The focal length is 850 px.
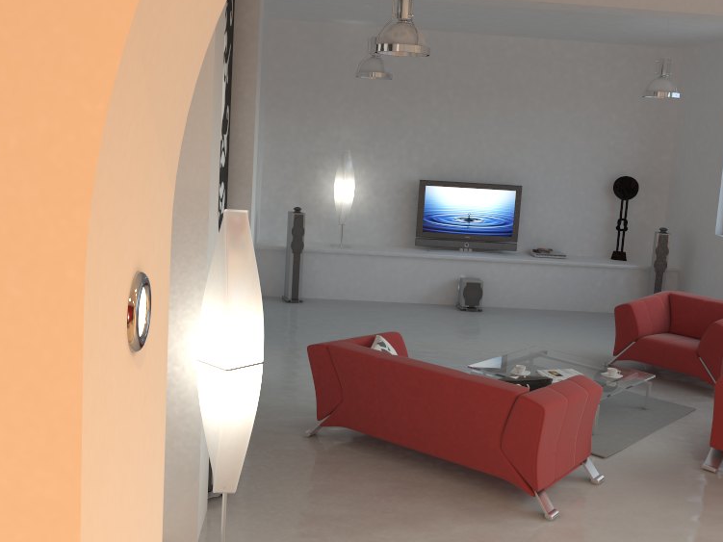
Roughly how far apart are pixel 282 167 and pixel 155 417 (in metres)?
10.1

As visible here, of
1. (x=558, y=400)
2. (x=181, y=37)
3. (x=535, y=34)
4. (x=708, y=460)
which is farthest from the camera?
(x=535, y=34)

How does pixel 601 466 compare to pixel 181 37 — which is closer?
pixel 181 37

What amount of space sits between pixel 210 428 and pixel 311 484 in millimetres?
1381

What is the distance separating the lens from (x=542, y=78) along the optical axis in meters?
11.2

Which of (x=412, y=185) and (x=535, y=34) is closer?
(x=535, y=34)

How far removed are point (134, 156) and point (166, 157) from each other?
0.22 metres

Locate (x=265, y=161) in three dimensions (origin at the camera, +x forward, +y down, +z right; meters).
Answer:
(11.21, -1.44, -1.26)

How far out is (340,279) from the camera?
10.9 metres

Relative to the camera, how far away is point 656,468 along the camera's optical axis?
232 inches

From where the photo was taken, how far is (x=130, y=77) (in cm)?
87

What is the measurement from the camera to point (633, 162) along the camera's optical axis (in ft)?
37.6

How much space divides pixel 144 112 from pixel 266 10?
955 cm

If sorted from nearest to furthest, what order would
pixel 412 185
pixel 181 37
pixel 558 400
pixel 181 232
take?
pixel 181 37 < pixel 181 232 < pixel 558 400 < pixel 412 185

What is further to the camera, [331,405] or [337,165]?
[337,165]

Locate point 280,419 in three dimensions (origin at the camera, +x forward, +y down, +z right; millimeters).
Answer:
(6443, 1110, -606)

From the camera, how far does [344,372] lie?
5740 millimetres

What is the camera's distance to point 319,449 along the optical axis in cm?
590

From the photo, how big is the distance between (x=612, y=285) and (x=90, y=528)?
1079 cm

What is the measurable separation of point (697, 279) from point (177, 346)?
8.05 m

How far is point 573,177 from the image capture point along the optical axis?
11448 millimetres

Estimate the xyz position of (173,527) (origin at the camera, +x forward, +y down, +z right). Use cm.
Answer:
(449, 133, -98)

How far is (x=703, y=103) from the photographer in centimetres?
1059
